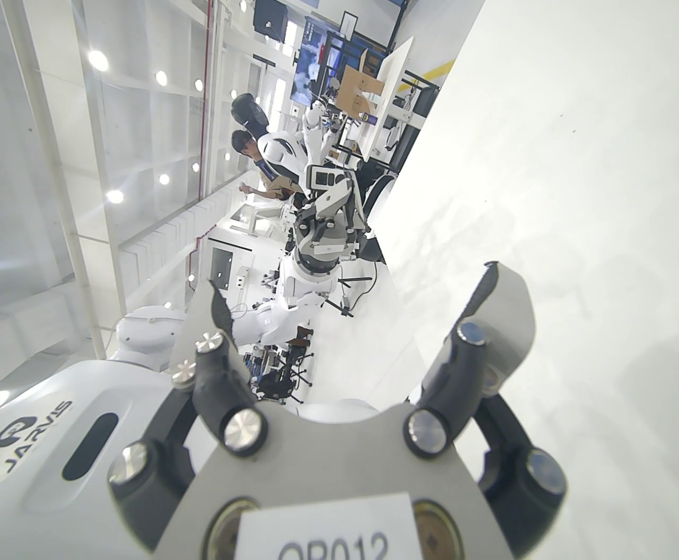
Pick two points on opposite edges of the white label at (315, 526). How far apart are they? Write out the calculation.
Physical size ≈ 3.2 cm
Opposite edges: (240, 526), (415, 526)
Size in pixels = 415 - 240 = 175 px
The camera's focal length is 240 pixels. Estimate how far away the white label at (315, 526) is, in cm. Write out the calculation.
Distance from the camera = focal length × physical size / size in pixels = 240 × 3.2 / 175 = 4.4 cm
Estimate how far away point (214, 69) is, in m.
4.514
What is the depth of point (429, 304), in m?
0.327
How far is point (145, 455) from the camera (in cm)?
6.1
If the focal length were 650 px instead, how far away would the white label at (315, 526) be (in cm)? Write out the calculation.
Distance from the camera = focal length × physical size / size in pixels = 650 × 3.2 / 175 = 11.9 cm
